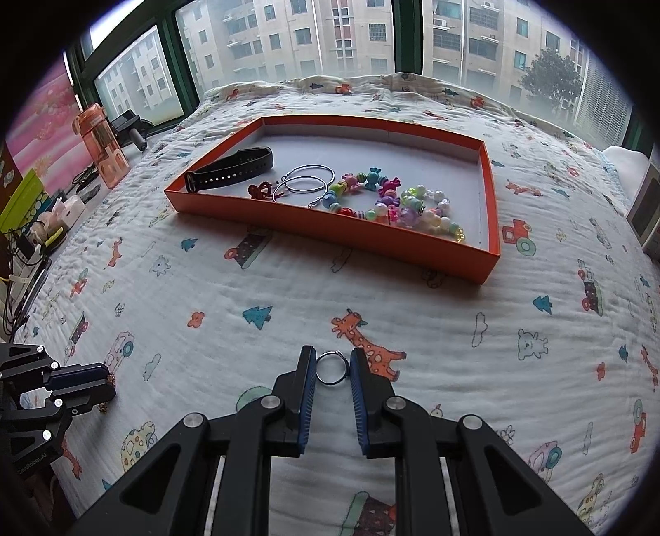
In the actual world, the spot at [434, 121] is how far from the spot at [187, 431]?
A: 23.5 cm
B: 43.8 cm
B: 43.8 cm

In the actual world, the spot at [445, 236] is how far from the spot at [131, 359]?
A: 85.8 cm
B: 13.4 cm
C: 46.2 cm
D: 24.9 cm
D: 24.9 cm

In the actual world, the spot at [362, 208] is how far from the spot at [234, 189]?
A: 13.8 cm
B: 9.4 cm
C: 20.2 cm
A: 13.8 cm

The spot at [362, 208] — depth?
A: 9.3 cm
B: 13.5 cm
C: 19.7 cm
C: 19.7 cm

